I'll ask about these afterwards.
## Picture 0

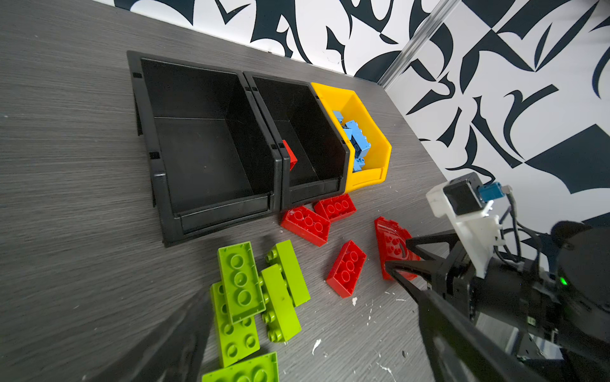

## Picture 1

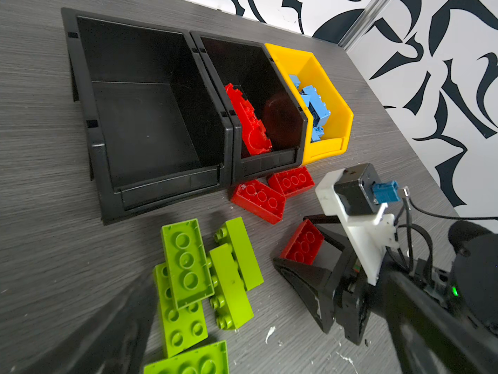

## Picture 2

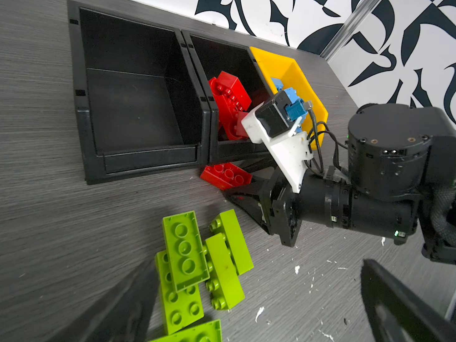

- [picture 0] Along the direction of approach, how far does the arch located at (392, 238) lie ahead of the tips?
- 22.1 centimeters
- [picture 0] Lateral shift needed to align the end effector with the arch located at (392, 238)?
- right by 13.9 centimeters
